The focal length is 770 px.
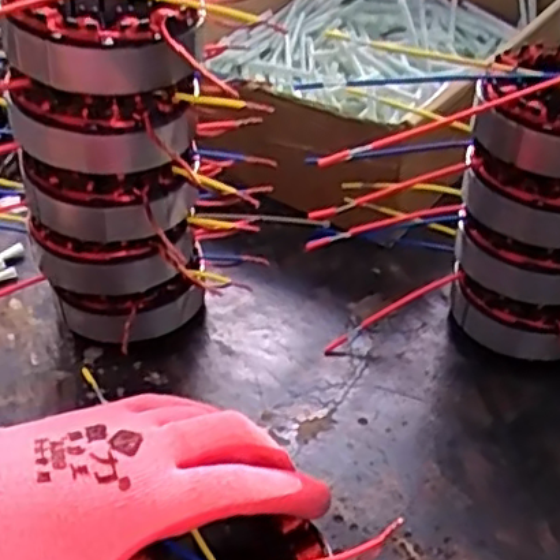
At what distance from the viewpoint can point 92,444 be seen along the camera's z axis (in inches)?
11.22

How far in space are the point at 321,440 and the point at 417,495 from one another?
2.22 inches

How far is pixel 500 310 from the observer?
0.42m

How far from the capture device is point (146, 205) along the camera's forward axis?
0.38 m

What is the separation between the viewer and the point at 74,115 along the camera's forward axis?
13.57 inches

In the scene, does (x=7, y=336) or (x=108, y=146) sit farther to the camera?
(x=7, y=336)

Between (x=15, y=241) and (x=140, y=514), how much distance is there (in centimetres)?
28.2

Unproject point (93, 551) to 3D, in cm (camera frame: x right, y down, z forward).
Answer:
(-6.5, 9.4, 26.9)

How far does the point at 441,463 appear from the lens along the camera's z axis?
386mm

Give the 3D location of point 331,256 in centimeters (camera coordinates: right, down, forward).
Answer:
(3.4, -1.5, 50.5)

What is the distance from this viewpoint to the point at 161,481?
0.28m

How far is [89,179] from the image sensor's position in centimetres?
36.5

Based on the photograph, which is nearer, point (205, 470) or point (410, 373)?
point (205, 470)

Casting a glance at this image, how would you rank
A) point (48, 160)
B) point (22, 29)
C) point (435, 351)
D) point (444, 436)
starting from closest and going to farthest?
point (22, 29) < point (48, 160) < point (444, 436) < point (435, 351)

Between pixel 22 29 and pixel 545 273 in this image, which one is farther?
pixel 545 273

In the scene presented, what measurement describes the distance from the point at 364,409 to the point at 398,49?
342 millimetres

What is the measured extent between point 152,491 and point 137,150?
15.7cm

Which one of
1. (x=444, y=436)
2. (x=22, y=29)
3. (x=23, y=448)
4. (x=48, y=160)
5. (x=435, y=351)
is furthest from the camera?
(x=435, y=351)

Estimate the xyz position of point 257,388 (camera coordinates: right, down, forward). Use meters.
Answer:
(-0.012, 0.060, 0.424)

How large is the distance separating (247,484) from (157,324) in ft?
0.52

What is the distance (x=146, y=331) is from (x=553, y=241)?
222mm

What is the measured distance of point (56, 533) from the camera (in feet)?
0.87

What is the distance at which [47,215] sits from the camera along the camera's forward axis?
0.38 m
